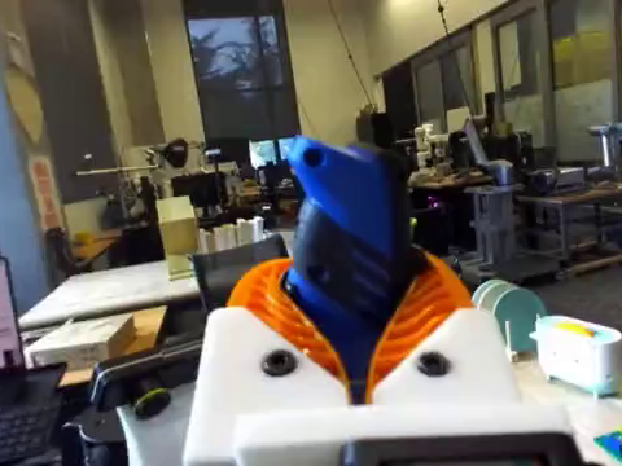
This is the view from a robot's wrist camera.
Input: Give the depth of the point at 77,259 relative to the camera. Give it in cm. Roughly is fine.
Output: Close to 350 cm.
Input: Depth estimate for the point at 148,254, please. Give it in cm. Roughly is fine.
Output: That's 423 cm.
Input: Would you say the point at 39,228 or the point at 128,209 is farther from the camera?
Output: That's the point at 128,209.
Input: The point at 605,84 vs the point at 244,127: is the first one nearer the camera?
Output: yes
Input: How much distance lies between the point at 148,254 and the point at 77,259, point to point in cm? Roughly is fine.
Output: 77 cm or so.
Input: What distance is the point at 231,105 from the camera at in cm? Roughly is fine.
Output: Roughly 547 cm from the viewpoint.
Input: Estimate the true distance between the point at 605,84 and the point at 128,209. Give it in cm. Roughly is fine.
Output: Straight line: 450 cm.
